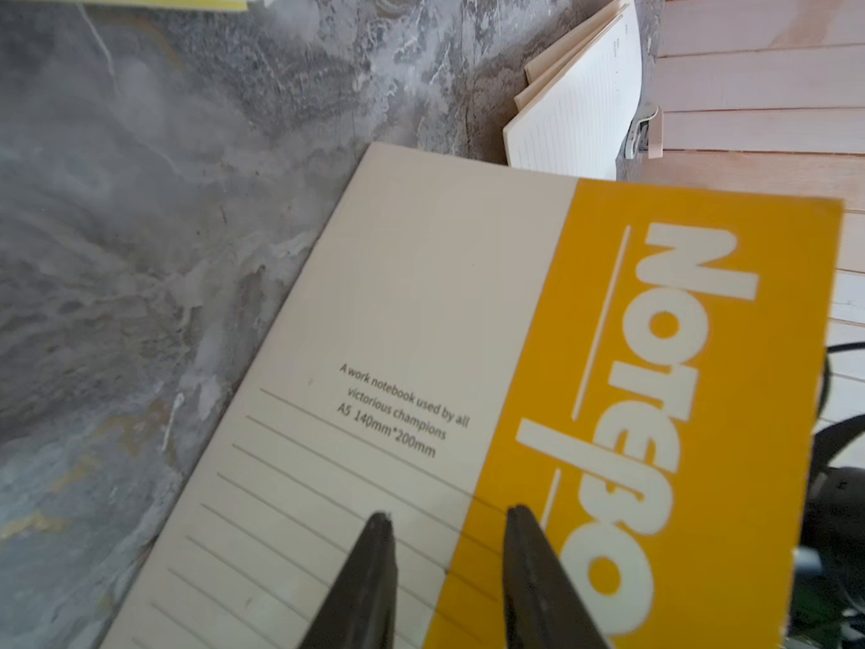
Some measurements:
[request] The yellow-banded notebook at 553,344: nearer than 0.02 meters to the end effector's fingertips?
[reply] No.
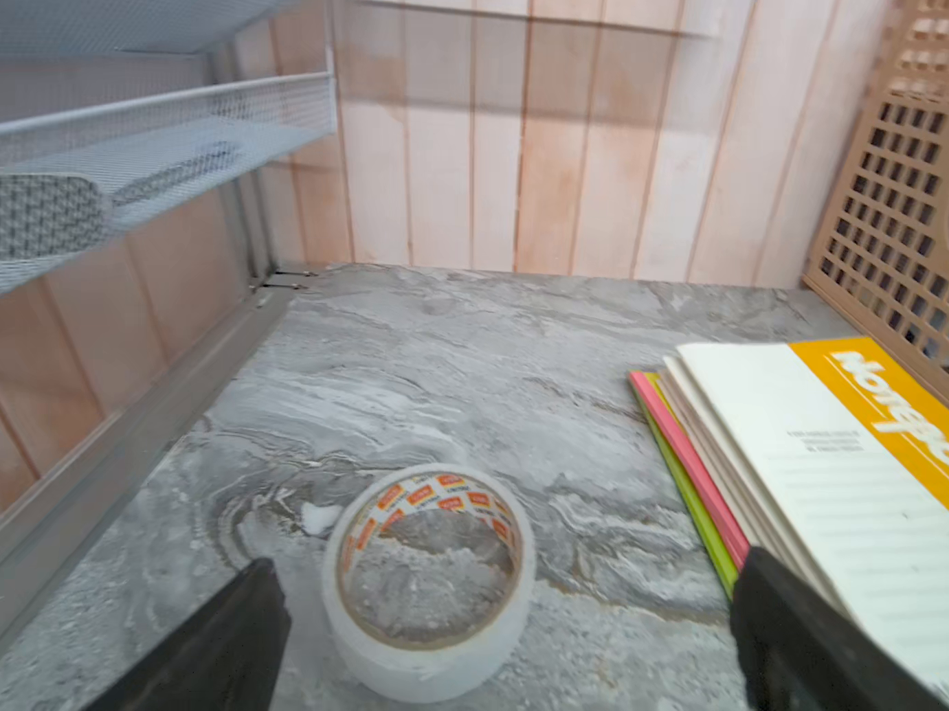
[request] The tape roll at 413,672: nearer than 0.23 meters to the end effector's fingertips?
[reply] Yes.
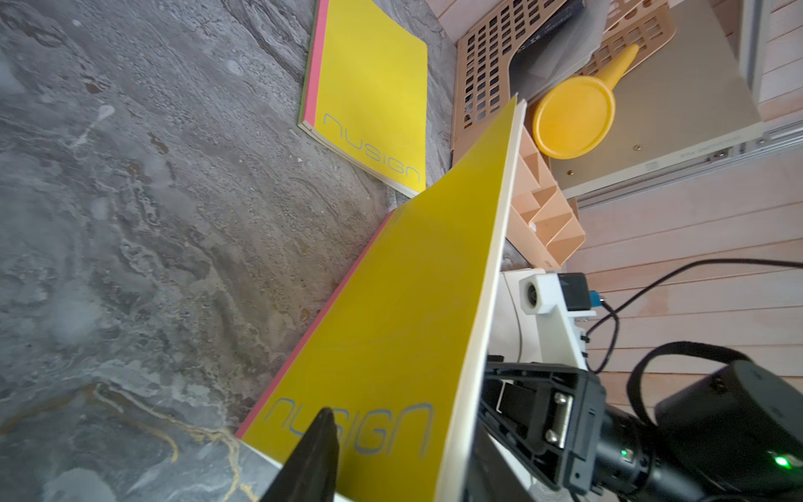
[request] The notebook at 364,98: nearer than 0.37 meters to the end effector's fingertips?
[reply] Yes.
